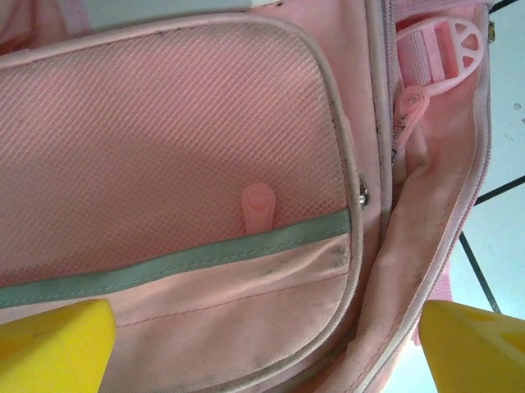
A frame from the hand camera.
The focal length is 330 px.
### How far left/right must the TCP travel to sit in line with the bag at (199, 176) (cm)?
The sideways correction needed to align the end effector with the bag at (199, 176) is 2.7 centimetres to the left.

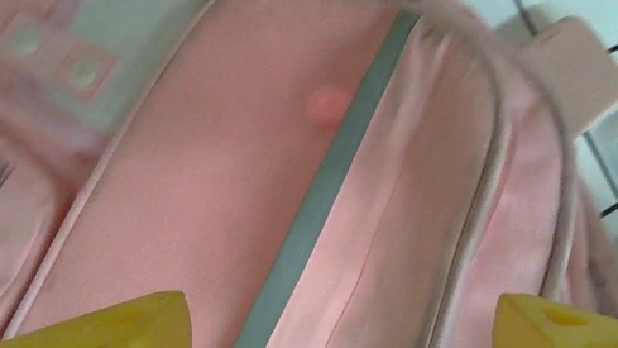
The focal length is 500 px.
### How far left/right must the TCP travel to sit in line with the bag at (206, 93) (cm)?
The sideways correction needed to align the end effector with the bag at (206, 93) is 6.1 centimetres to the left.

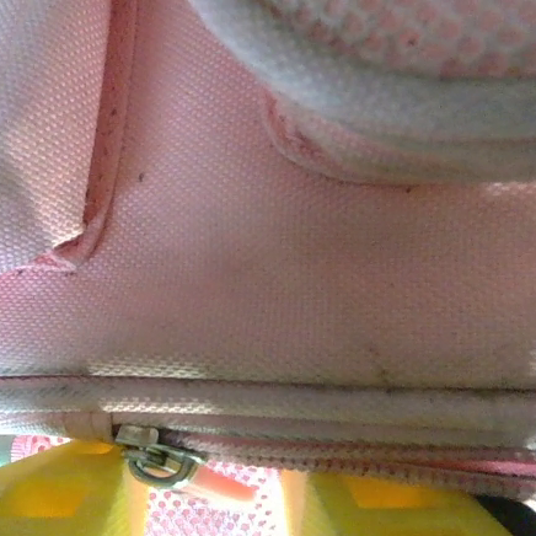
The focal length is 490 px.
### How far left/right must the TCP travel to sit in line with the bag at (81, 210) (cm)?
The sideways correction needed to align the end effector with the bag at (81, 210) is 2.1 centimetres to the left.

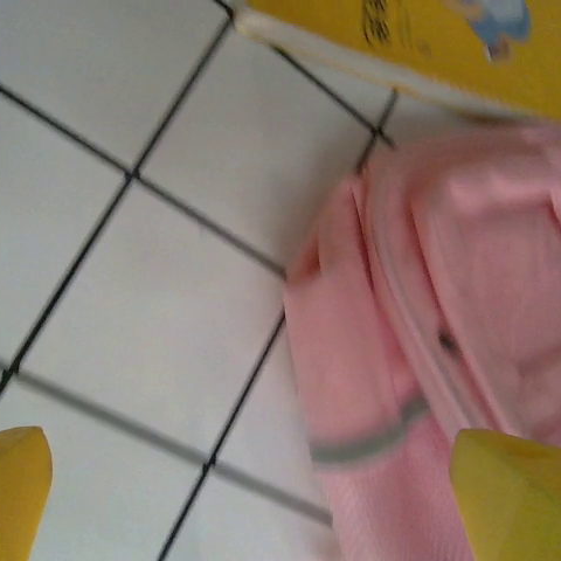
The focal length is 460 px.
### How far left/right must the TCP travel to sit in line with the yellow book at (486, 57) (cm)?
The sideways correction needed to align the end effector with the yellow book at (486, 57) is 14.2 centimetres to the right.

